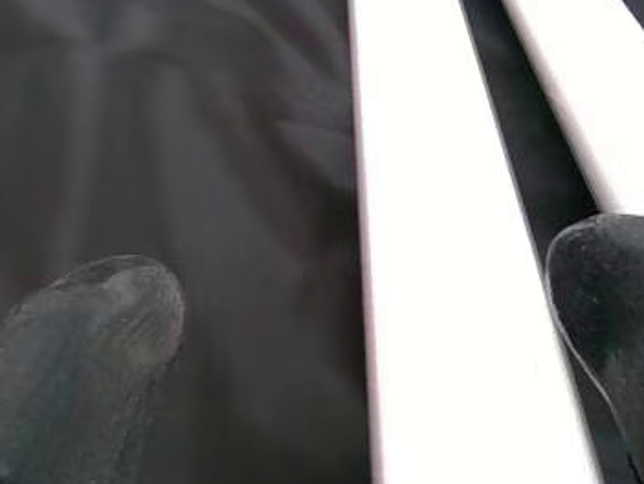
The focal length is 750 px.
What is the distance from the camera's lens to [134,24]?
23.7 cm

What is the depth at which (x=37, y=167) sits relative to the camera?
196 millimetres

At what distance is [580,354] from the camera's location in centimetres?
9.5

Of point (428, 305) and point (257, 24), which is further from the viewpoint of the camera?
point (257, 24)

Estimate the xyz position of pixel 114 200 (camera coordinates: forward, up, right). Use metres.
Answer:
(0.192, 0.011, -0.054)

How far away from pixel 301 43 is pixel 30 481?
193 millimetres

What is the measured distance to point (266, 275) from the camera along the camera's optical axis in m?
0.18

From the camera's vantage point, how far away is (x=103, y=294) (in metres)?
0.08

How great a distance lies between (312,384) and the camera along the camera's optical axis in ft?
0.54

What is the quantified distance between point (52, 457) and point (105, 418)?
1.1cm

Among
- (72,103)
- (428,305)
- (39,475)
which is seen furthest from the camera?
(72,103)

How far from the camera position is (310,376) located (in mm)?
164

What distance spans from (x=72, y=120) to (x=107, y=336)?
146 millimetres

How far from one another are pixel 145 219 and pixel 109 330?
117 millimetres

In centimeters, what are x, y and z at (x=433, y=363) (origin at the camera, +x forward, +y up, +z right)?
(13.3, -2.1, 2.0)

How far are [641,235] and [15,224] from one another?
150 millimetres

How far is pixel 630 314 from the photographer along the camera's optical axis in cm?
8.4

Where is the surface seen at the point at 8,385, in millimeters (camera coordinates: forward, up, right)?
(66, -13, -28)

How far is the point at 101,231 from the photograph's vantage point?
18.6 centimetres

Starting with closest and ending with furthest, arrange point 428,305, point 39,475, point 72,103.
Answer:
1. point 39,475
2. point 428,305
3. point 72,103

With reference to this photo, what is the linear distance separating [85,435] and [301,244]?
4.85 inches

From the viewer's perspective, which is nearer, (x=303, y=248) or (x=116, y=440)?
(x=116, y=440)
